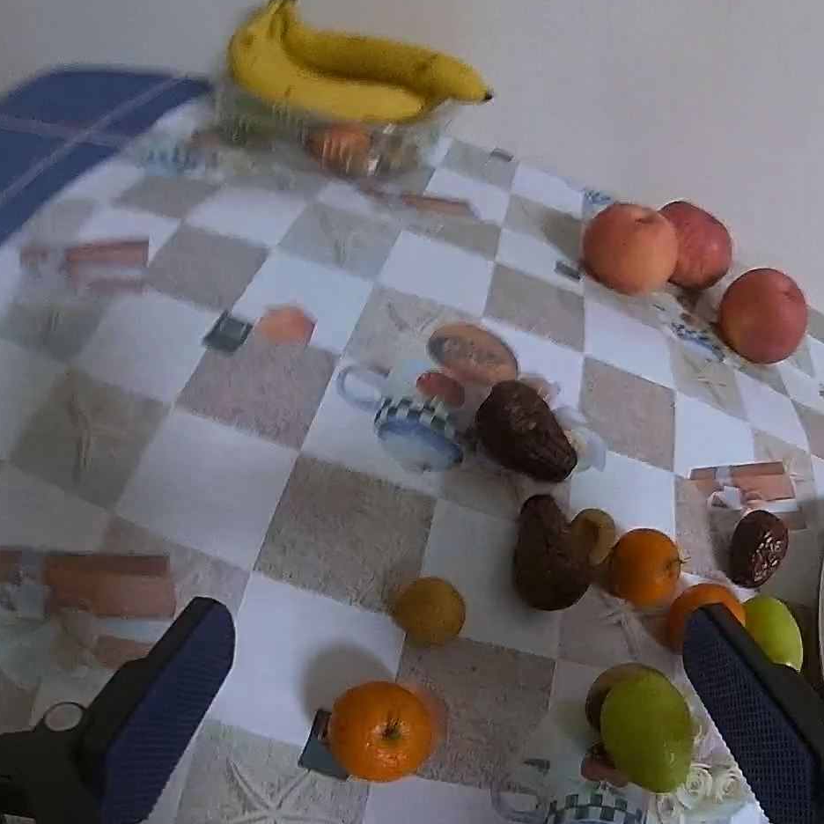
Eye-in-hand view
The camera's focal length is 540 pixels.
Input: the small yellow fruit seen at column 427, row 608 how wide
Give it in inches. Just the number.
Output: 1
